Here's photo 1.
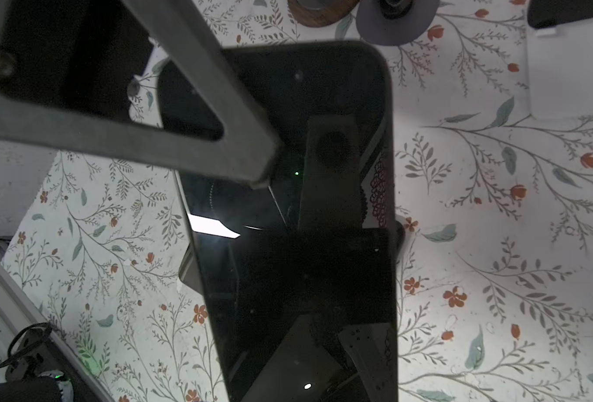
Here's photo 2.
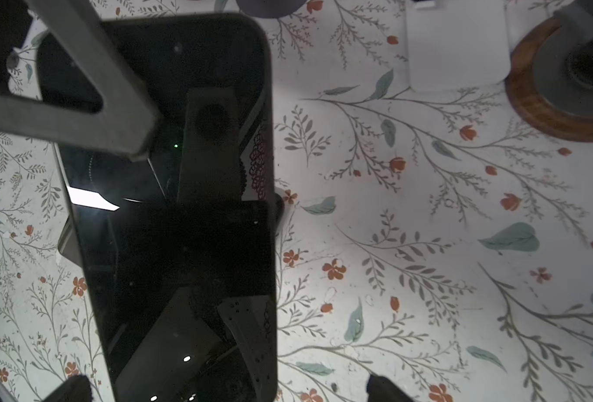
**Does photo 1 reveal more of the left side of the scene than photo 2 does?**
yes

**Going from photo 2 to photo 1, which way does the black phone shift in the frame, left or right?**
right

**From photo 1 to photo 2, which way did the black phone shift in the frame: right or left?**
left

